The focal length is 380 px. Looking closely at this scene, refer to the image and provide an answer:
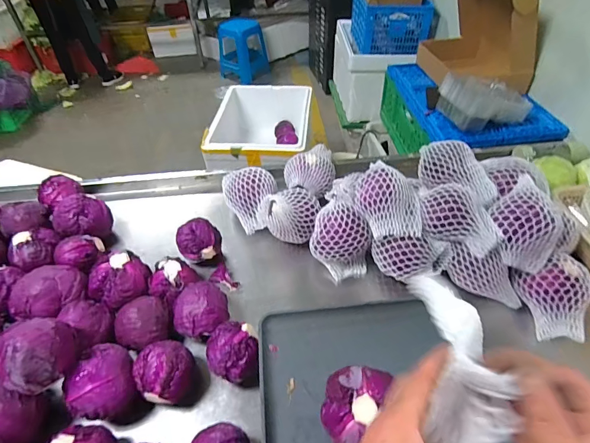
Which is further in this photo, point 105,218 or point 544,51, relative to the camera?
point 544,51

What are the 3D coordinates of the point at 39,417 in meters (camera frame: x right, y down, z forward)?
(-0.419, 0.322, 0.618)

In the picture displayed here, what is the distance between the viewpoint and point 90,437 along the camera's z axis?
552 millimetres

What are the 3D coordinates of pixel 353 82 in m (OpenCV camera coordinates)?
(0.304, -0.717, 1.941)

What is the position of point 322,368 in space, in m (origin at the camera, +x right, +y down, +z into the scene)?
(0.042, 0.222, 0.567)

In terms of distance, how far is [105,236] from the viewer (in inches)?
34.81

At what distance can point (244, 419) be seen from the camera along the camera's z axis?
2.106ft

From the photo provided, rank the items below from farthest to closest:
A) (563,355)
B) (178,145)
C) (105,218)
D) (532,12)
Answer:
(178,145) → (532,12) → (105,218) → (563,355)

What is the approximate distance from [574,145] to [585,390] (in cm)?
106.0

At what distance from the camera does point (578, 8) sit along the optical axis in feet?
3.543

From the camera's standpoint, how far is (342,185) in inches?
34.18

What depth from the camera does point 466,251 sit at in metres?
0.738

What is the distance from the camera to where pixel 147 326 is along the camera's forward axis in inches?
26.48

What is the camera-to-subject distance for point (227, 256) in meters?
0.892

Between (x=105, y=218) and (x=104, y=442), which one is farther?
(x=105, y=218)

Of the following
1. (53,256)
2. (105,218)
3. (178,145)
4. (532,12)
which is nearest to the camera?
(53,256)

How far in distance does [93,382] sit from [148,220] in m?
0.470

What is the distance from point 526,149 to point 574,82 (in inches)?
13.61

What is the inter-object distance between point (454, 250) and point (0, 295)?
2.925ft

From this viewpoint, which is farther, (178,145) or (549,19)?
(178,145)

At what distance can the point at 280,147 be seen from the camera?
5.159ft

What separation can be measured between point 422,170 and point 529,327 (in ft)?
1.261

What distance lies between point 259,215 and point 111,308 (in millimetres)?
364
